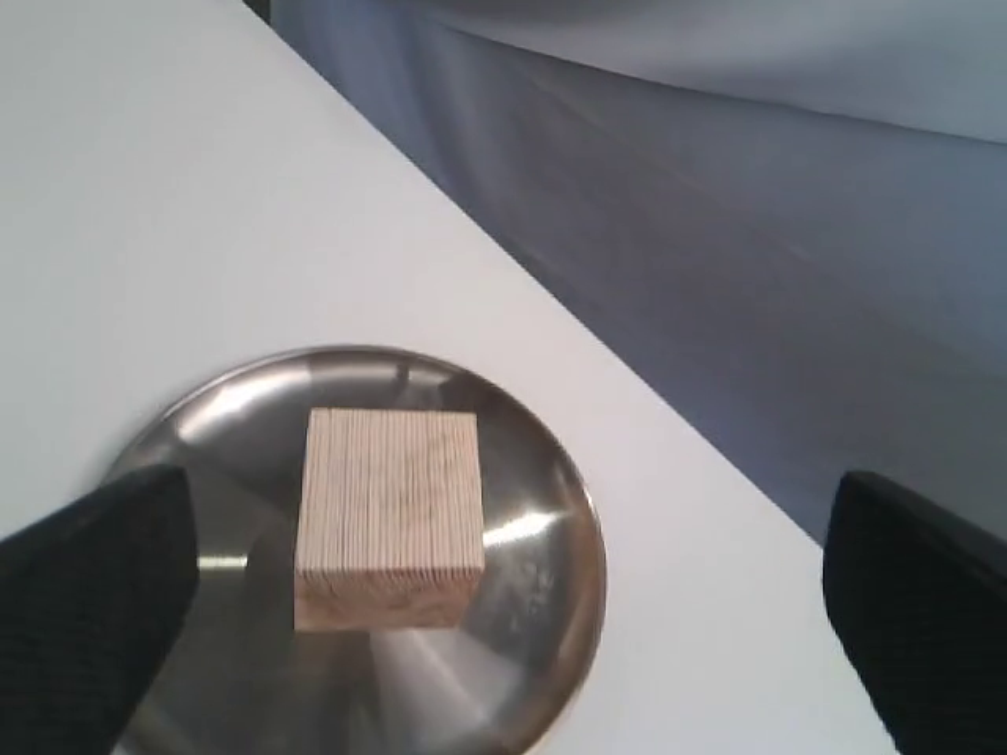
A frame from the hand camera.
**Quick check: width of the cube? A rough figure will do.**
0.08 m

